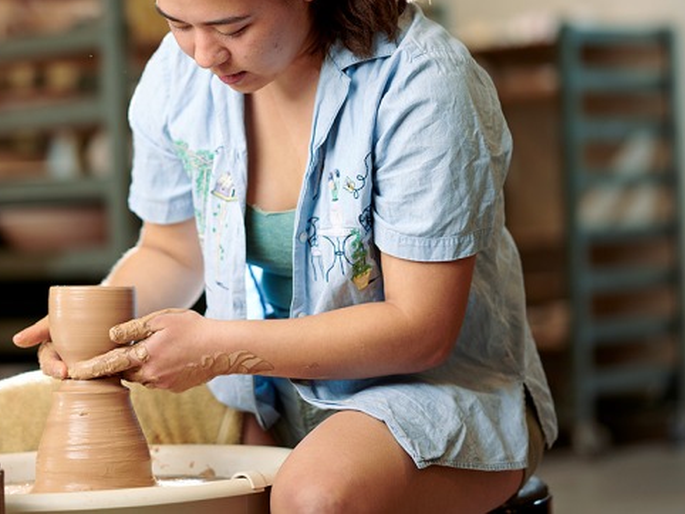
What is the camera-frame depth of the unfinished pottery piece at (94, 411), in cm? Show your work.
Edge pixels: (94, 286), (94, 491)
Actual span across the view ≈ 24.5 cm
Span in the image = 491 − 286 = 205 px
Focal length ≈ 2480 px
Depth = focal length × actual span / span in the image = 2480 × 24.5 / 205 = 296.4 cm
